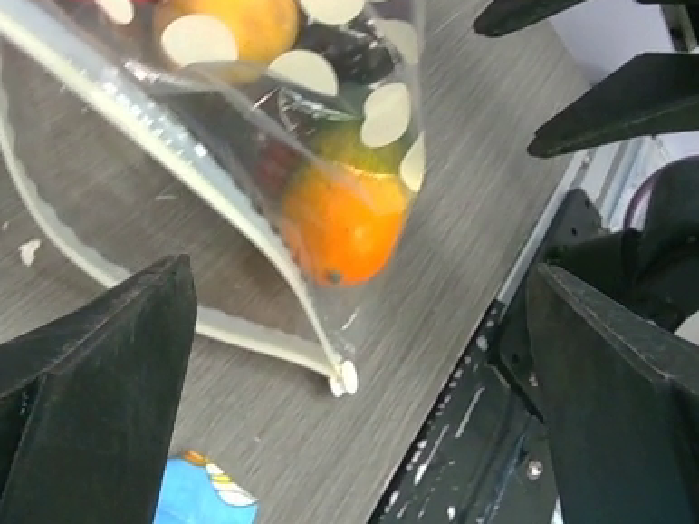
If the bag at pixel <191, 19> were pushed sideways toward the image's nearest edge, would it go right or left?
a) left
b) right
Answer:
a) left
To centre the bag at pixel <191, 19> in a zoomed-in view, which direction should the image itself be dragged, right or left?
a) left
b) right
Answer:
b) right
